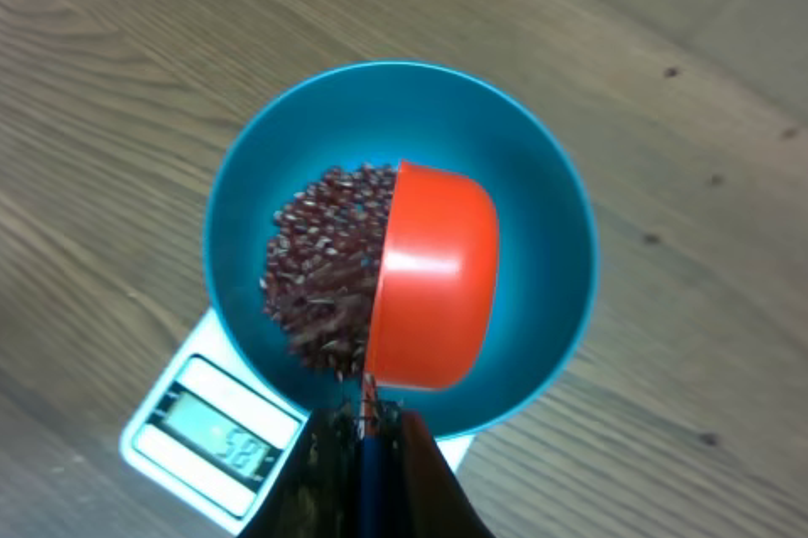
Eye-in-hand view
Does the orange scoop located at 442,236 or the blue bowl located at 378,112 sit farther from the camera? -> the blue bowl
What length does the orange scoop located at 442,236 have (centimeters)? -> About 5.4 centimetres.
